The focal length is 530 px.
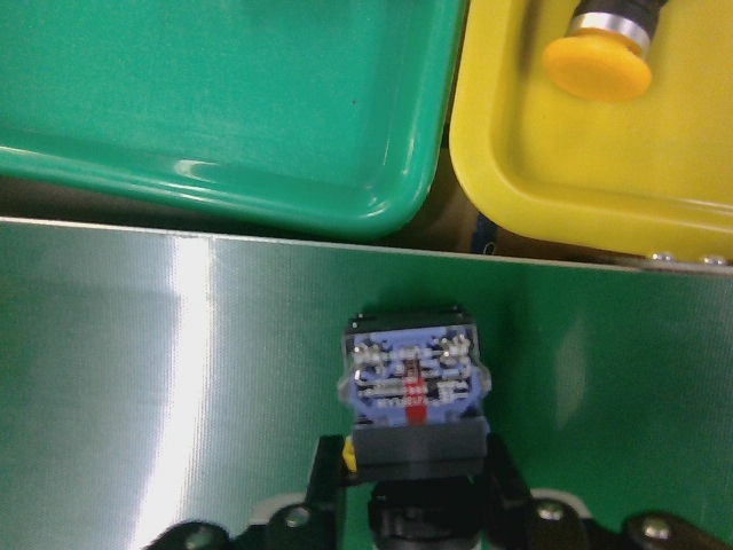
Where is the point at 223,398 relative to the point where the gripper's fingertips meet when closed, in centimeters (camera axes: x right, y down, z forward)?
(-5.7, -1.9, 0.5)

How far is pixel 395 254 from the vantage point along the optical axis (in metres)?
0.156

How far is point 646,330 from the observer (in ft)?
0.493

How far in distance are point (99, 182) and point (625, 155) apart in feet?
0.684

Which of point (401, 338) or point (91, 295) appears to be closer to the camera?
point (401, 338)

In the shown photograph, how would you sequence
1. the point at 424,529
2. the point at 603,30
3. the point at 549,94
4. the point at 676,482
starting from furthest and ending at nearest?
the point at 549,94, the point at 603,30, the point at 676,482, the point at 424,529

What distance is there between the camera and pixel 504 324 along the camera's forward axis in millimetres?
154

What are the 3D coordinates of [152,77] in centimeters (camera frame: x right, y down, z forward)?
(-9.3, -8.5, 22.9)

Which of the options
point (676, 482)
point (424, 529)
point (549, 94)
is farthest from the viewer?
point (549, 94)

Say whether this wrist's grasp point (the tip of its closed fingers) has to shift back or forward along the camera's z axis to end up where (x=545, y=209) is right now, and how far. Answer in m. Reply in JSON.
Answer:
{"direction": "forward", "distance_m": 0.029}

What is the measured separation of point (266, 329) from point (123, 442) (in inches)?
2.39

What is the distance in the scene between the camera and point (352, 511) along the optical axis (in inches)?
6.44

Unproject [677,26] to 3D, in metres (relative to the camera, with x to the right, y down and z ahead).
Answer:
(0.121, -0.097, 0.207)

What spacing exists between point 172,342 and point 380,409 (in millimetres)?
72

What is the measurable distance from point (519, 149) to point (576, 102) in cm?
2.9

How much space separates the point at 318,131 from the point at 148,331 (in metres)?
0.108

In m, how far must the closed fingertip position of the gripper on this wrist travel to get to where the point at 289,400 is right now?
0.041

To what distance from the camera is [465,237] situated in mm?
222

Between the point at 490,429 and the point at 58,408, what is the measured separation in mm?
137

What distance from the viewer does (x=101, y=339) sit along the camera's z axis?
168 mm

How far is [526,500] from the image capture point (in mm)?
118

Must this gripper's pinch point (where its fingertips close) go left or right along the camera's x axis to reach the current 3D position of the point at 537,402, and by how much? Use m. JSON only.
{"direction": "right", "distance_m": 0.037}

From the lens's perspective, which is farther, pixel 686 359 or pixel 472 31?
pixel 472 31

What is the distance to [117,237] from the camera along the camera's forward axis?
6.45 inches

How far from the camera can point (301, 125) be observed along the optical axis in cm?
22.4

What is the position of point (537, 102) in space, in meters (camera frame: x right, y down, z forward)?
(0.068, -0.069, 0.214)
